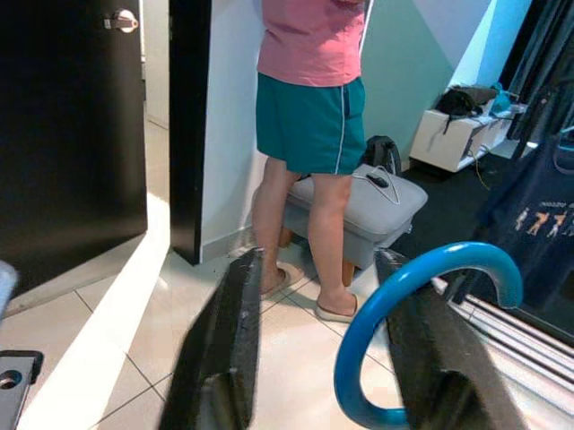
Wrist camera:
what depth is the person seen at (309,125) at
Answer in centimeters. About 91.6 centimeters.
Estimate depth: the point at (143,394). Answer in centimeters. About 90.0 centimeters.
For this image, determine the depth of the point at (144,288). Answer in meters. About 1.191 meters.
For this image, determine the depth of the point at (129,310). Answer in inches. About 43.6 inches.
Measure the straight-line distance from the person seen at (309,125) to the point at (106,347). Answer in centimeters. About 81.4 centimeters.
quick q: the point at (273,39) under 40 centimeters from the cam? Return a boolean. False
